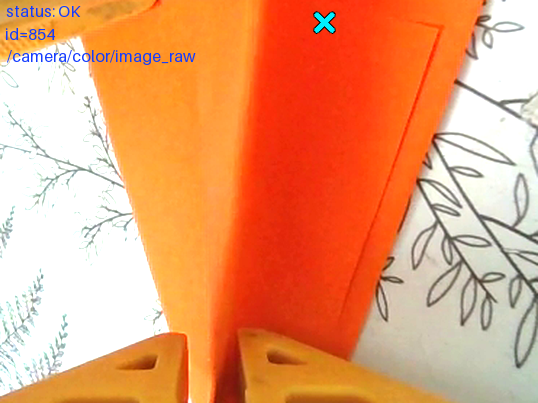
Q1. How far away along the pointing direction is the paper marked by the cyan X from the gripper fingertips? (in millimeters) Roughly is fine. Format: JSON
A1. {"estimate_mm": 7}

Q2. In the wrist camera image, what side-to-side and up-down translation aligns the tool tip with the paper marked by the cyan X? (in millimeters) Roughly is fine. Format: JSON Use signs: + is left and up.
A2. {"left_mm": -15, "up_mm": 54}

